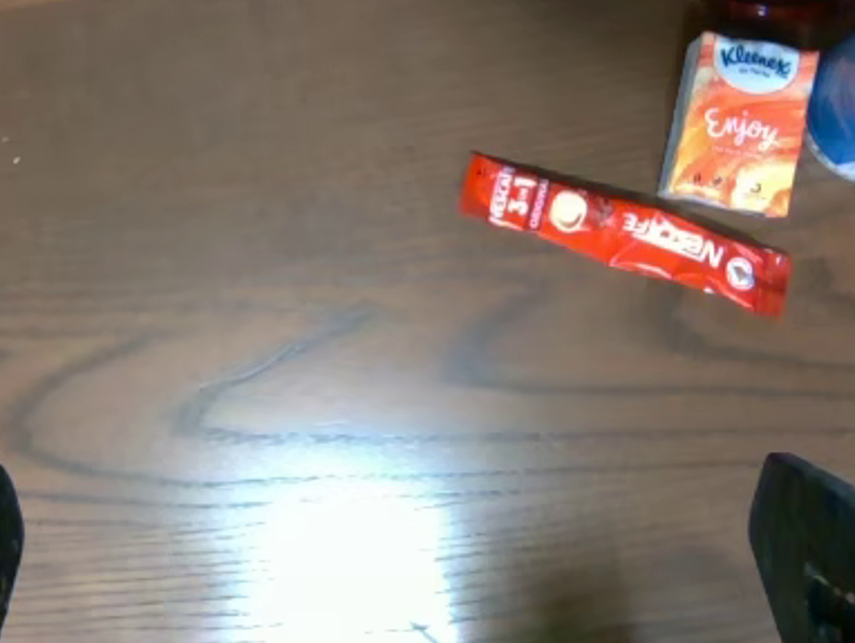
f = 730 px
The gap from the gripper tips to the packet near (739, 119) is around 28.4 cm.
